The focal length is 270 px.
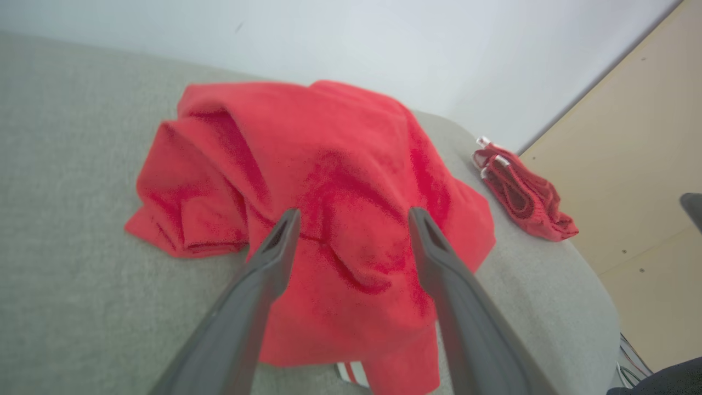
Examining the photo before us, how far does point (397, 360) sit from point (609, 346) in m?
0.349

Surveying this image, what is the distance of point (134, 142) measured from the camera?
160 mm

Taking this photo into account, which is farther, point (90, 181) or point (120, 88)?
point (120, 88)

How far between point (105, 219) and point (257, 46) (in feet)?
1.341

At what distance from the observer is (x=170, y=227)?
130 mm

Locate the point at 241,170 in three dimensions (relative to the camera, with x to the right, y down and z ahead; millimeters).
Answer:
(-50, -17, 121)

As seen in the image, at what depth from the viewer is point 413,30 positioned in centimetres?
52.8

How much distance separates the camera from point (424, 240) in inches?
3.44

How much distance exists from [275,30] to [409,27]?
10.50 inches

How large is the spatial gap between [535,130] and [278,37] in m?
1.018

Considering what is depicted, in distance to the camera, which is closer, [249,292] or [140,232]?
[249,292]

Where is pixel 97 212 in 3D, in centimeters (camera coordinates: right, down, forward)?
(-12.6, 0.2, 12.6)

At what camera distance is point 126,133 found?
161 millimetres

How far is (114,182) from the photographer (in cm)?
13.9

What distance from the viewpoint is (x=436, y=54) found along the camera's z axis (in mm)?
595

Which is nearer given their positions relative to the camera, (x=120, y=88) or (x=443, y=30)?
(x=120, y=88)

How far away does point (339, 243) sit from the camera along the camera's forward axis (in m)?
0.125

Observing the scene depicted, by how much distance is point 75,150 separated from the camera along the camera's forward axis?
0.139 metres

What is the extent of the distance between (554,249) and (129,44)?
679 millimetres

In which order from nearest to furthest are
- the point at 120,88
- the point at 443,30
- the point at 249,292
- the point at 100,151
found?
the point at 249,292, the point at 100,151, the point at 120,88, the point at 443,30

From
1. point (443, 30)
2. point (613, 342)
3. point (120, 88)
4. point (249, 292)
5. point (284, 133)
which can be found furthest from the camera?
point (443, 30)

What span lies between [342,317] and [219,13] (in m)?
0.458

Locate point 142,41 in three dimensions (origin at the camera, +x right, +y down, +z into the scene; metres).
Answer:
(-0.294, -0.235, 0.356)
